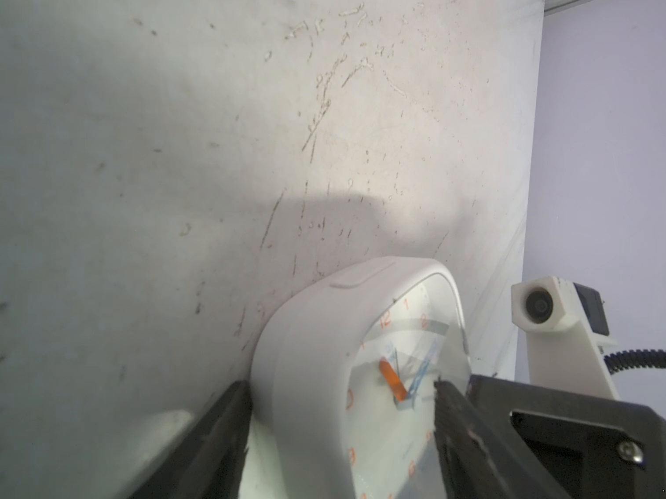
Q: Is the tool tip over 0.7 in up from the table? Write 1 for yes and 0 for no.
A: 1
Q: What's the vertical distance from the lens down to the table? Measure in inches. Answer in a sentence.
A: The camera is at 3.4 in.
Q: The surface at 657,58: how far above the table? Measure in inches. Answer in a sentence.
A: It's 5.5 in up.
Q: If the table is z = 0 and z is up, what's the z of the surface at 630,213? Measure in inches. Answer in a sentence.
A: It's 5.0 in up.
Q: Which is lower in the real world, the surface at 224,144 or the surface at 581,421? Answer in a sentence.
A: It's the surface at 224,144.
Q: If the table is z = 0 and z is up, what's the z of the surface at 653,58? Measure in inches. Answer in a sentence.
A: It's 5.4 in up.
